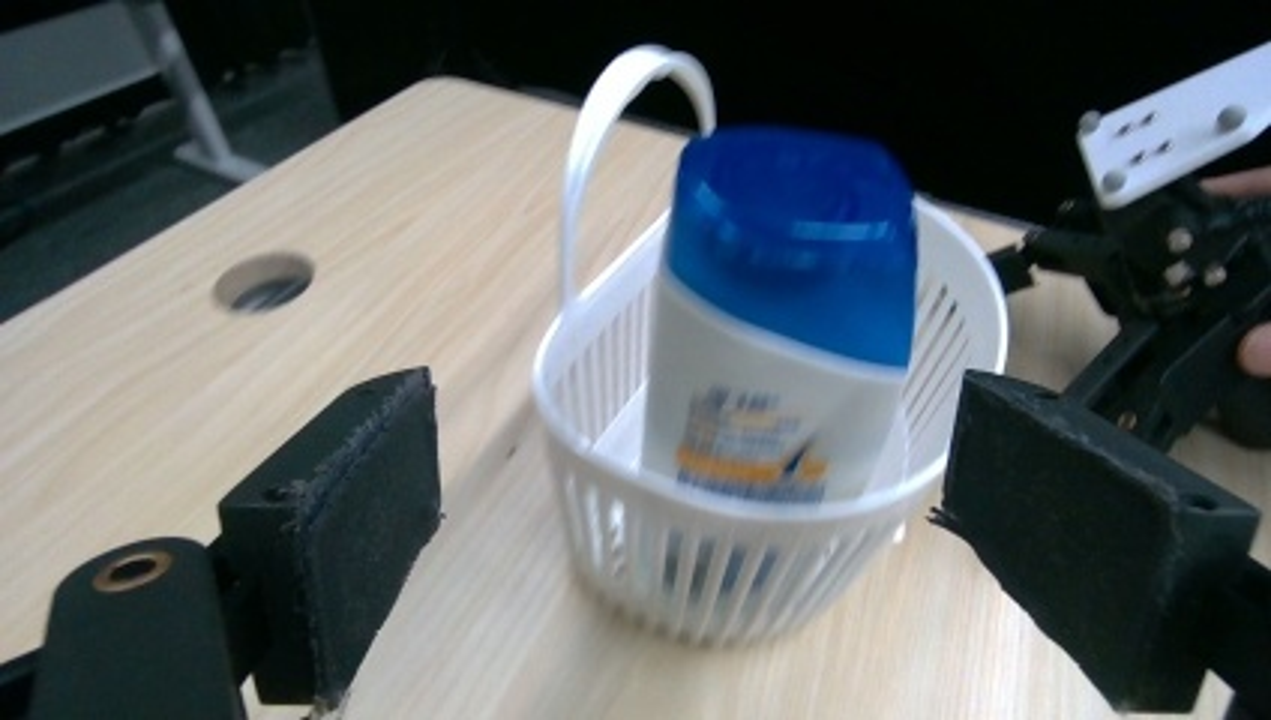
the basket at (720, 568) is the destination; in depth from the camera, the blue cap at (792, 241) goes farther
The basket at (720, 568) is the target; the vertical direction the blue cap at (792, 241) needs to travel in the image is down.
